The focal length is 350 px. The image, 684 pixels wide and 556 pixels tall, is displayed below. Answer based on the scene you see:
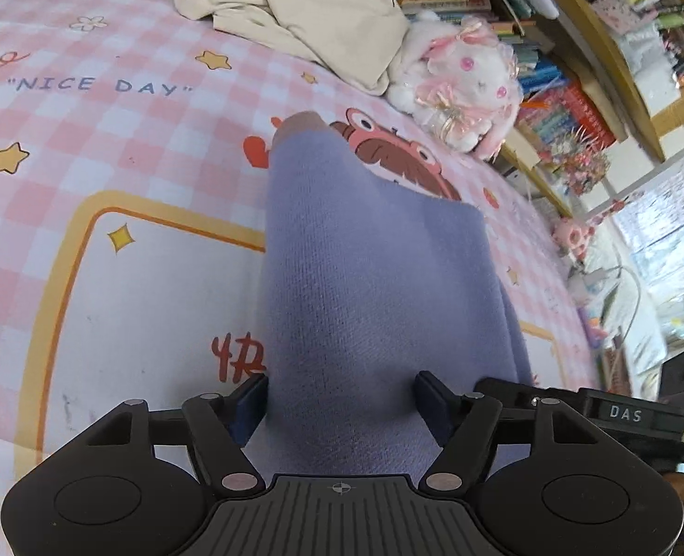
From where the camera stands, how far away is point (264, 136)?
243 millimetres

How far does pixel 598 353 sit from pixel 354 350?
59.2 centimetres

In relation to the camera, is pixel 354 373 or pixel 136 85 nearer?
pixel 354 373

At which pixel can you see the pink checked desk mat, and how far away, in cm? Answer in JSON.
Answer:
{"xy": [108, 137], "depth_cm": 16.5}

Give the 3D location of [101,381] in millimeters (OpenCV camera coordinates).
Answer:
(-101, 42, 116)

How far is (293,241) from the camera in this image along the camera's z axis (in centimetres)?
14.6

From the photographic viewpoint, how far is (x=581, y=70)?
0.455 meters

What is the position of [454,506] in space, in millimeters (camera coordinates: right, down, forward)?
(20, 40, 50)

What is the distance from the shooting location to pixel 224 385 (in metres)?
0.149

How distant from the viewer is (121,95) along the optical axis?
18.2 cm

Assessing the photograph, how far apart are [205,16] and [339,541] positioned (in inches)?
16.63

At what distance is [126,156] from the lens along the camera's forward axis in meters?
0.168

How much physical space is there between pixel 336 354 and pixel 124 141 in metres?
0.178

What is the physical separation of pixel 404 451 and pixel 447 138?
1.377 ft

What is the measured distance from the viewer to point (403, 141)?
1.231ft

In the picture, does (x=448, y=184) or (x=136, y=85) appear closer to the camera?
(x=136, y=85)

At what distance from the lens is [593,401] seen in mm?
140

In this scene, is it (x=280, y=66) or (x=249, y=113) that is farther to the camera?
(x=280, y=66)
